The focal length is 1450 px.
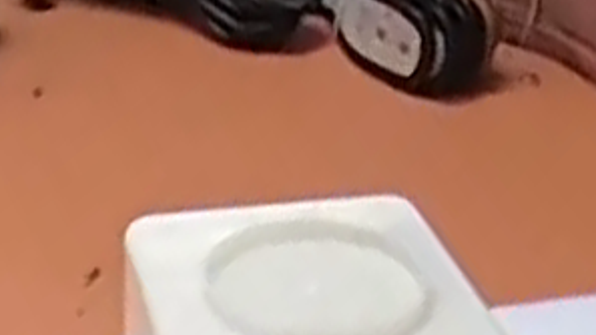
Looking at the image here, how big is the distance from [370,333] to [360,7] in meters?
0.482

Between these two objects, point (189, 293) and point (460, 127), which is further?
point (460, 127)

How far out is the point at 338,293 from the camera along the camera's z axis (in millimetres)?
425

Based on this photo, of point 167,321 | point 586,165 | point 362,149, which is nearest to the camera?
point 167,321

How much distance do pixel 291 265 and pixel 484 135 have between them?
0.474 metres

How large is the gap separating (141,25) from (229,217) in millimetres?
490

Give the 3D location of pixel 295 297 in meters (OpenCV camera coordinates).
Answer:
(-0.001, 0.038, 0.421)

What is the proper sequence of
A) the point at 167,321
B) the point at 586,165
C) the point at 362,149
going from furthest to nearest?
the point at 362,149 → the point at 586,165 → the point at 167,321

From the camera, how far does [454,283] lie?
0.435 m

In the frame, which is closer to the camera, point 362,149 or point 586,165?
point 586,165

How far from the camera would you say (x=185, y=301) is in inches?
16.66

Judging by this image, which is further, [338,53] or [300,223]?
[338,53]

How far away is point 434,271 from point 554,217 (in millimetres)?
455

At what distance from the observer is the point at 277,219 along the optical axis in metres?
0.456

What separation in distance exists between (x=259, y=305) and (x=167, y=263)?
35mm

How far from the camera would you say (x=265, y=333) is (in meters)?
0.411

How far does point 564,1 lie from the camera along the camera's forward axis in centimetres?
87.0

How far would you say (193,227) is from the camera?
450mm

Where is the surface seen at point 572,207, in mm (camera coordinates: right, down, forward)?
(165, 24, 871)

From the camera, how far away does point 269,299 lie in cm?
42.0

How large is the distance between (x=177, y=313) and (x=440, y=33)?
17.11 inches

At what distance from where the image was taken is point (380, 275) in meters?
0.439

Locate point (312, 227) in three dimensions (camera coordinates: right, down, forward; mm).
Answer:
(4, 19, 455)
